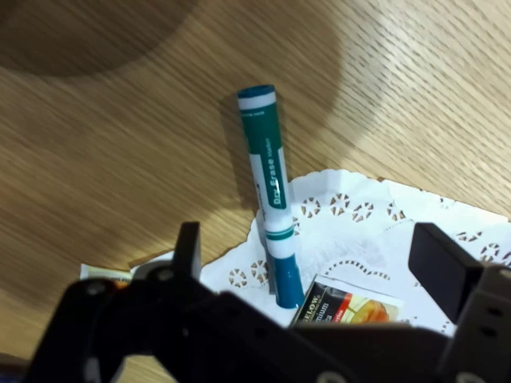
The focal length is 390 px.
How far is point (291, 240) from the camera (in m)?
0.225
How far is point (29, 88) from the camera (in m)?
0.202
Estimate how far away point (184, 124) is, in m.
0.211
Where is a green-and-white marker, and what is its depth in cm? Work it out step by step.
Position in the image: (273, 196)
Edges: (258, 200), (288, 195)
Apparent size = √((288 − 258)² + (200 − 195)²) = 30 px
Real size ≈ 1.7 cm
Depth = focal length × real size ÷ apparent size = 390 × 1.7 ÷ 30 = 22.1 cm
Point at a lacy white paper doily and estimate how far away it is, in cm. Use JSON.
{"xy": [350, 231], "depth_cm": 23.9}
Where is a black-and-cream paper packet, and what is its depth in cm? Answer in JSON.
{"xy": [352, 302], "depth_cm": 25.8}
